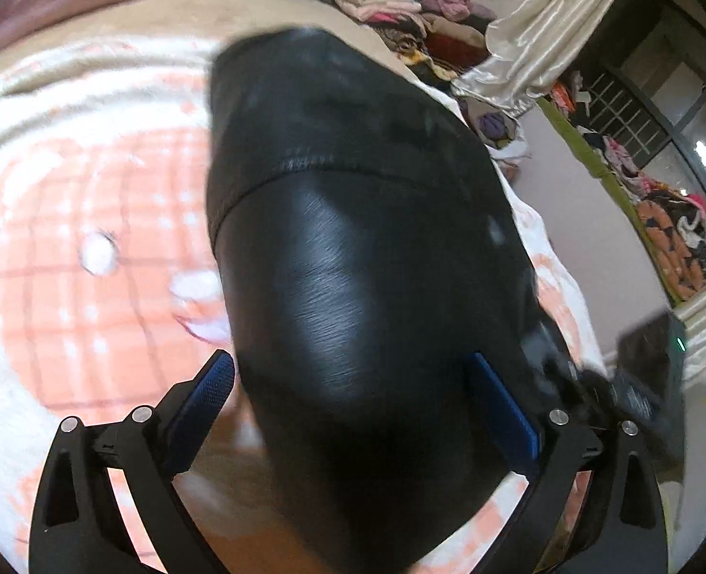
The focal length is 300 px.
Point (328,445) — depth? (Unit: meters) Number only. 0.088
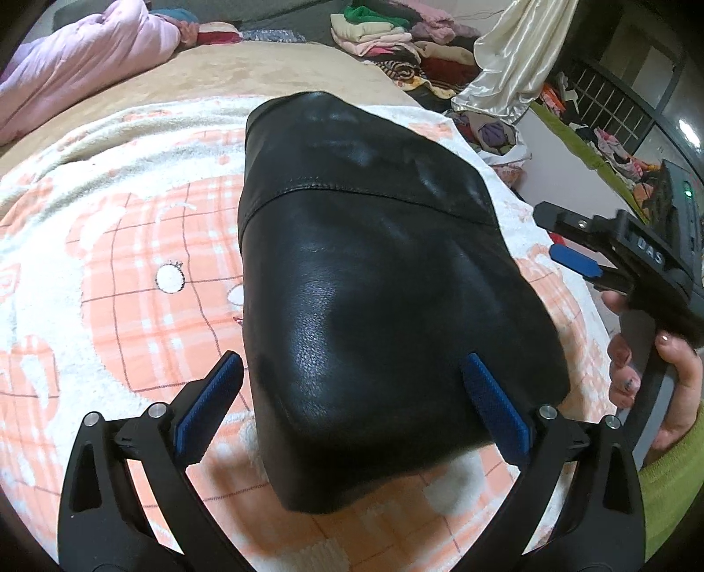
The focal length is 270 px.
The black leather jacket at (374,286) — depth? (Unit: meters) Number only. 0.115
